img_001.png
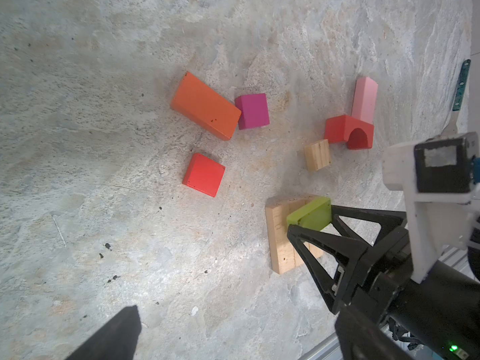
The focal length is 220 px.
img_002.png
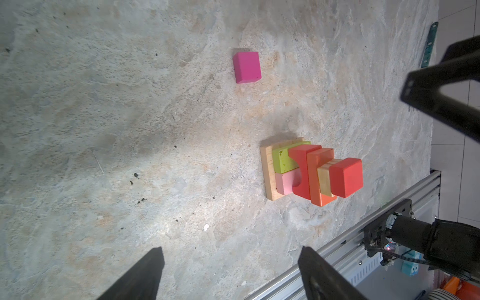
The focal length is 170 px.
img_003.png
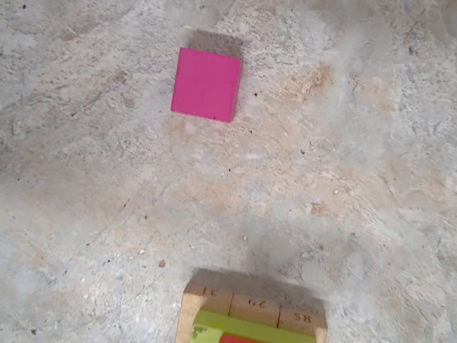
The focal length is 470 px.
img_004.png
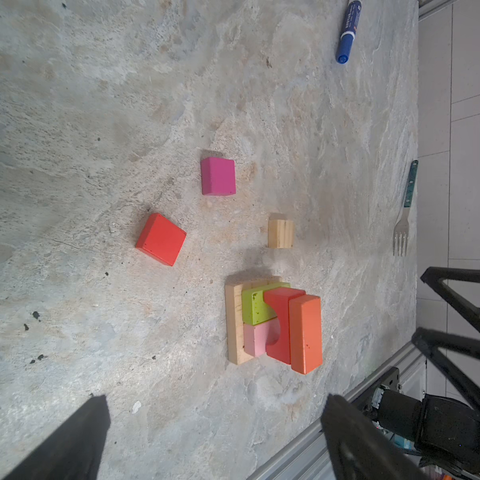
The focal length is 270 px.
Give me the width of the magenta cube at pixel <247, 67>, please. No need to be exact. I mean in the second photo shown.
For the magenta cube at pixel <247, 67>, the width is 3 cm.
